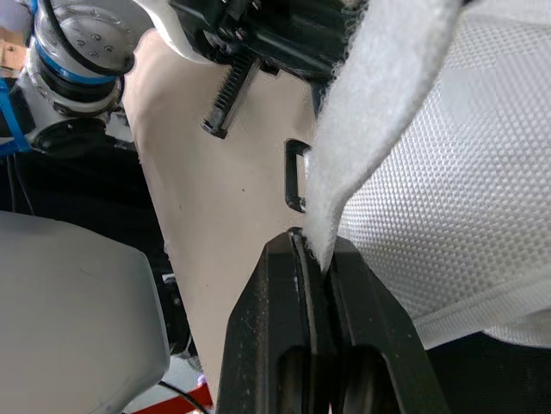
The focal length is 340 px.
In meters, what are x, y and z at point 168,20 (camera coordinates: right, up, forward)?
(-0.049, 0.086, 0.153)

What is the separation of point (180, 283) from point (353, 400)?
240mm

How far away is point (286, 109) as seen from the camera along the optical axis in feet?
0.633

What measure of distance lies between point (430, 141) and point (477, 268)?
37mm

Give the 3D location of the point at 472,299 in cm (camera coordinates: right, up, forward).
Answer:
(4.7, -2.2, 8.1)

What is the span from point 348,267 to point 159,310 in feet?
0.915

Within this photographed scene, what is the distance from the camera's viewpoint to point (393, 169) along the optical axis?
101 millimetres

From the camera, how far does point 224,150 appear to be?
0.785 ft

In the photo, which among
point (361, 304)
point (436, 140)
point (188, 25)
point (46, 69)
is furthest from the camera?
point (46, 69)

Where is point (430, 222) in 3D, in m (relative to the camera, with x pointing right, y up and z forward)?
(0.042, -0.004, 0.090)

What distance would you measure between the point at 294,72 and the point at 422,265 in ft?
0.297

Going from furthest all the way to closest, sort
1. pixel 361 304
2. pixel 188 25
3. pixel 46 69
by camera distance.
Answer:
pixel 46 69
pixel 188 25
pixel 361 304

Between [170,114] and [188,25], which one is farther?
[170,114]

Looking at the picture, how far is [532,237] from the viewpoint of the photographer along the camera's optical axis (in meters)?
0.074

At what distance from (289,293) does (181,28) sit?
146 millimetres

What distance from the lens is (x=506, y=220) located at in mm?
78

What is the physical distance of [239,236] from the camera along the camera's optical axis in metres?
0.222

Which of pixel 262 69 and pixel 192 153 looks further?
pixel 192 153

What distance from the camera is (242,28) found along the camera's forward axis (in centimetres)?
14.0

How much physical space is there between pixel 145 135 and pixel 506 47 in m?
0.314

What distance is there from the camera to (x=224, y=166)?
23.9 centimetres

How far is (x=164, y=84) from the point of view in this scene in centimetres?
31.2

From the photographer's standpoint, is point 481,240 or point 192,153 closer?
point 481,240
